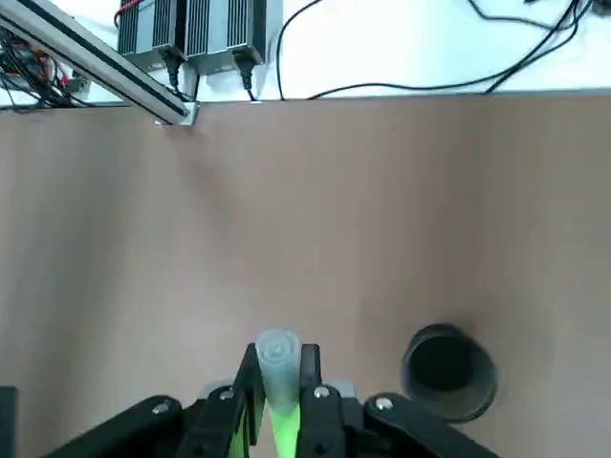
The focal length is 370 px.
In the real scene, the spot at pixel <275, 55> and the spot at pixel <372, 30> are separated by 156 mm, point to point.
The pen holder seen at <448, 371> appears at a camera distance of 440 mm.
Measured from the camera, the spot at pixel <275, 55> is 597 mm away.
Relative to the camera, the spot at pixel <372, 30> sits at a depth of 553 mm.
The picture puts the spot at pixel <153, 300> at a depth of 596 mm.
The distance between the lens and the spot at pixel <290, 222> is 545 mm.
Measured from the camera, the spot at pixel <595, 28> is 462 mm away.
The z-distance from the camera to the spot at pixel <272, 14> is 607 mm.
